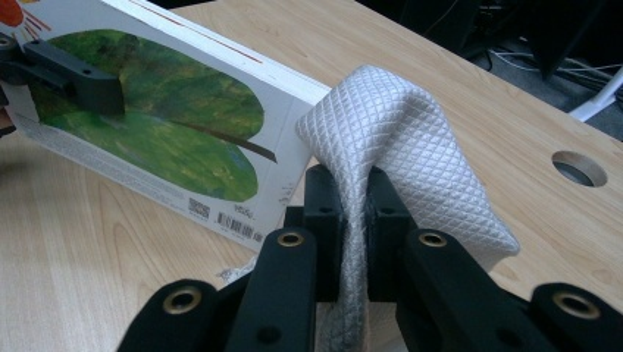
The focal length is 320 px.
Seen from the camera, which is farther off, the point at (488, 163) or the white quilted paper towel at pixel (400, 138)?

The point at (488, 163) is farther.

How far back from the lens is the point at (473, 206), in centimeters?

10.1 centimeters, roughly.

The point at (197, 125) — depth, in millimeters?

152 millimeters or so.

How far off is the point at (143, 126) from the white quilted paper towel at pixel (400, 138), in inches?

Just about 5.1 inches.

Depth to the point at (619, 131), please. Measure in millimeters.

Close to 1325 millimeters.

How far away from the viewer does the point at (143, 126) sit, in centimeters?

Around 16.3 centimeters.

